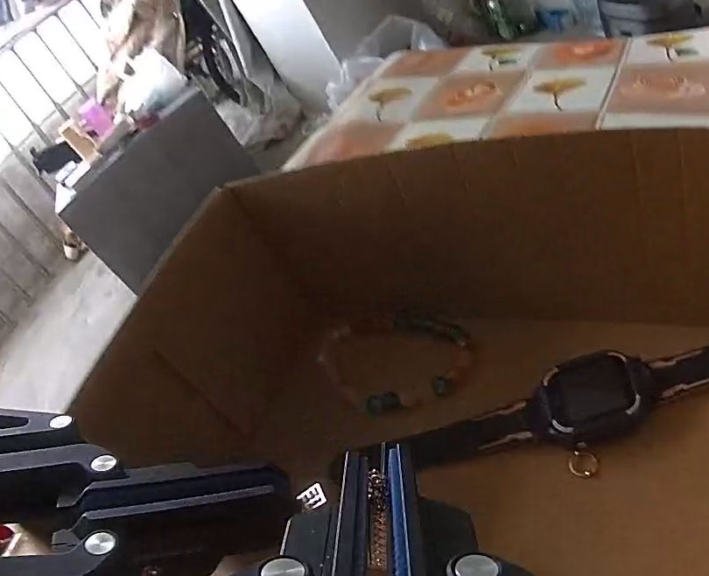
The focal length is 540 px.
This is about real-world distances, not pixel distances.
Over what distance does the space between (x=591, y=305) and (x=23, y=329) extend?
241.0 centimetres

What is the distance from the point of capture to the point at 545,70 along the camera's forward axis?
484 millimetres

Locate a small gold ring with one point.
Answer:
[583,465]

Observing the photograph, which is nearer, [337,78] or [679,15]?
[679,15]

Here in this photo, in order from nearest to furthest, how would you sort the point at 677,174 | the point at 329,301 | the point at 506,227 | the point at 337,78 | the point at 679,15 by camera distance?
the point at 677,174 < the point at 506,227 < the point at 329,301 < the point at 679,15 < the point at 337,78

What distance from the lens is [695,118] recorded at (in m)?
0.334

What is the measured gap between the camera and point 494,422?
24.1 centimetres

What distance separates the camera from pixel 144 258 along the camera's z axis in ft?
5.101

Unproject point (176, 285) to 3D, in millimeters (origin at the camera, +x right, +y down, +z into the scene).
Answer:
(-95, -2, 277)

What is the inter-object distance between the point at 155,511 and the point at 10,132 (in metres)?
2.624

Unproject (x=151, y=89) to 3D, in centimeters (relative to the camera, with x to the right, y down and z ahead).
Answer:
(-64.2, -63.8, 154.7)

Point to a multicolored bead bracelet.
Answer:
(406, 362)

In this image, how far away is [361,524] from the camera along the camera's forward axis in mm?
90

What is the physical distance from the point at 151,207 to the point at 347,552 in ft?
5.134

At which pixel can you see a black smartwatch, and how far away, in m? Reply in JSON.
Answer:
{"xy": [581, 393], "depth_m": 0.219}

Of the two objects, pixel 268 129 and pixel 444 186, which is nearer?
pixel 444 186

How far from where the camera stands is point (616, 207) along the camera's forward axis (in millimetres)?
203

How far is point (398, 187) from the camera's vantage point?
0.253 m

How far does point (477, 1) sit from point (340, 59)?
56.7 centimetres

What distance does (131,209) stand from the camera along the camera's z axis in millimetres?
1468

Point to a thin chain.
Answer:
(377, 520)
